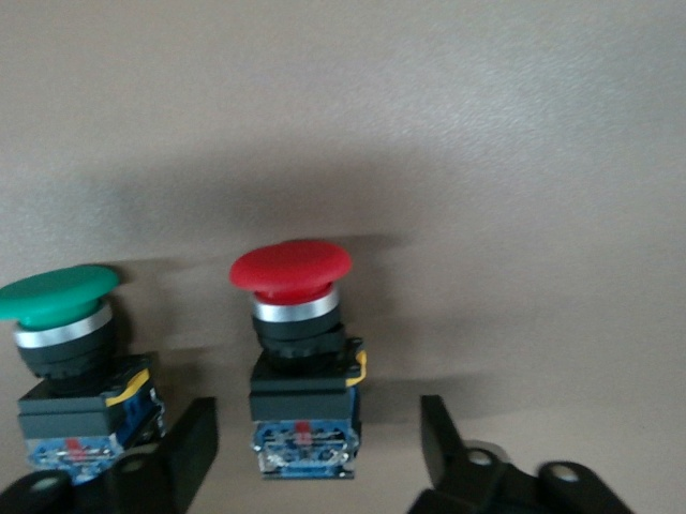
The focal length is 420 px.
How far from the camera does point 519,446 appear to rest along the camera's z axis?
16.4 centimetres

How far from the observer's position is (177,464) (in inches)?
4.66

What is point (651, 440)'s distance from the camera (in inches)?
6.27

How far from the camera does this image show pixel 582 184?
138mm

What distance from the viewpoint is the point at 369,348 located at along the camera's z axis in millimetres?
159

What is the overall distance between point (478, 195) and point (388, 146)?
1.38 inches

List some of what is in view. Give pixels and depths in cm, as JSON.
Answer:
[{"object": "green button", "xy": [68, 365], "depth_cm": 13.8}, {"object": "red button", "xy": [295, 354], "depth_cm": 13.4}]

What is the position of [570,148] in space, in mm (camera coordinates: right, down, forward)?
(74, -36, 135)

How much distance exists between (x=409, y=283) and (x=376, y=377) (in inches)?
1.59

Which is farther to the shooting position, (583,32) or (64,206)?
(64,206)

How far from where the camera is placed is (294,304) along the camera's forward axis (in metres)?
0.13

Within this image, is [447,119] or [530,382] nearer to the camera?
[447,119]

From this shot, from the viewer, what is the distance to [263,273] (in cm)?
12.6

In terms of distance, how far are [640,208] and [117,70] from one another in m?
0.18

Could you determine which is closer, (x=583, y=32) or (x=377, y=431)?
(x=583, y=32)

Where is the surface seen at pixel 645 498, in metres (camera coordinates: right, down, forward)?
(0.121, 0.097, 0.166)

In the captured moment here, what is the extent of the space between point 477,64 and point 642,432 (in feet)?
0.49

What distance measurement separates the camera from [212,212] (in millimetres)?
149
